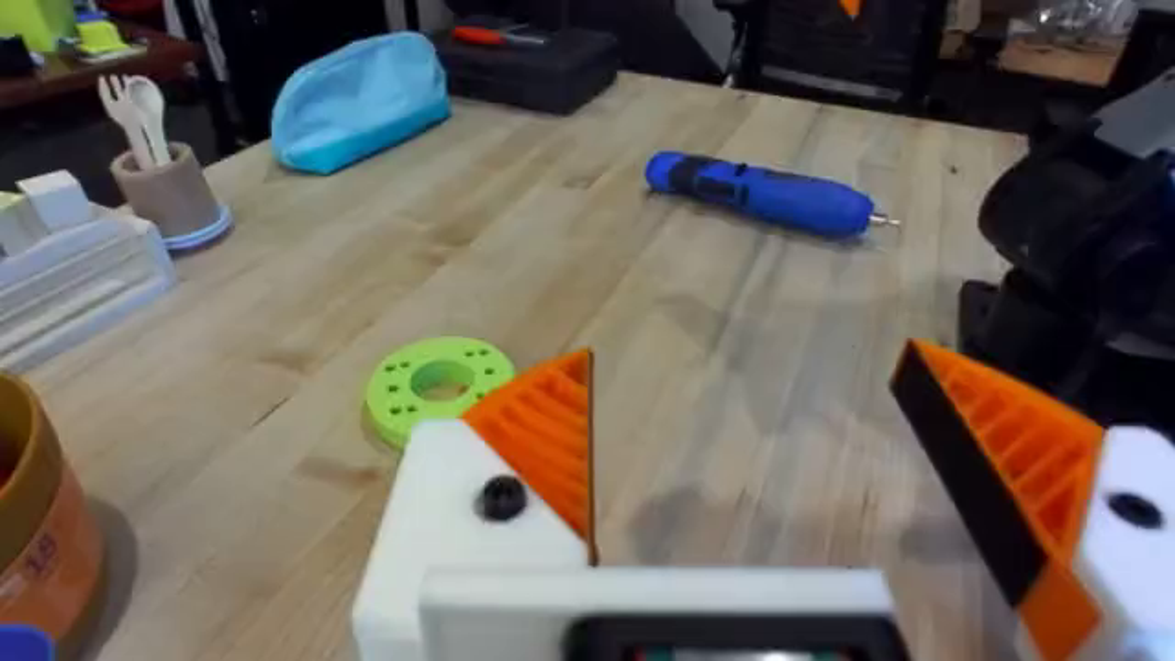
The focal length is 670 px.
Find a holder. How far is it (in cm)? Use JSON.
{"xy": [89, 287], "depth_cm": 46.1}
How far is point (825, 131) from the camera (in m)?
0.787
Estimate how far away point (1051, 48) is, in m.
1.689
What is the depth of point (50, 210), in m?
0.449
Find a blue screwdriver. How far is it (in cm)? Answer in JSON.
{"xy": [762, 193], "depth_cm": 58.0}
